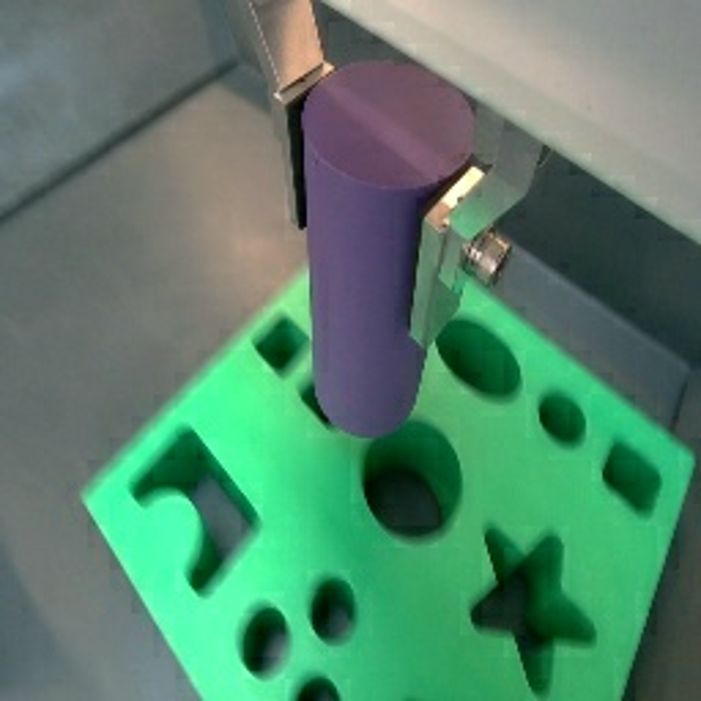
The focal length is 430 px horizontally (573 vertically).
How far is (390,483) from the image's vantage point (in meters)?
0.269

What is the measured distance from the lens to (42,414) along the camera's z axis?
289mm

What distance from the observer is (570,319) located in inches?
13.09

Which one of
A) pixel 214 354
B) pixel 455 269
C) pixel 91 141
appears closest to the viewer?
pixel 455 269

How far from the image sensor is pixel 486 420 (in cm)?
23.7

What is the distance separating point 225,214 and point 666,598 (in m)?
0.375

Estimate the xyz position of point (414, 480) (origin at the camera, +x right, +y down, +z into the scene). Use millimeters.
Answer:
(46, 62, 270)

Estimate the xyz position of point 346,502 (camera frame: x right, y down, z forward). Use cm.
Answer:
(0.2, 5.7, 21.4)

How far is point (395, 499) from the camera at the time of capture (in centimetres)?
26.5

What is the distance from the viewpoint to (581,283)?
339 mm

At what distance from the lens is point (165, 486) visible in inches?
9.45

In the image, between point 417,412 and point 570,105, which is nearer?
point 570,105

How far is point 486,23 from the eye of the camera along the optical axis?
7.2cm

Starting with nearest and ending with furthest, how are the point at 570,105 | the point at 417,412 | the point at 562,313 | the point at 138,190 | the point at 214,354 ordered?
the point at 570,105 → the point at 417,412 → the point at 214,354 → the point at 562,313 → the point at 138,190

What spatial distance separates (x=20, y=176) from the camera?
388 mm

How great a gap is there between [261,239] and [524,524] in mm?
264

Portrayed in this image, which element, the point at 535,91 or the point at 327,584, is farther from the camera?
the point at 327,584

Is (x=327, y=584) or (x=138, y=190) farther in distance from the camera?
(x=138, y=190)

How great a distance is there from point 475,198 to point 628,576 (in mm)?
176

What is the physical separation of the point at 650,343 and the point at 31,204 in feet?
1.743

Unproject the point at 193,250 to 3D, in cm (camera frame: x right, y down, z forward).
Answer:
(-12.7, -6.4, 36.2)

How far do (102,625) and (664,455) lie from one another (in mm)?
313

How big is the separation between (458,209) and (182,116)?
430 millimetres
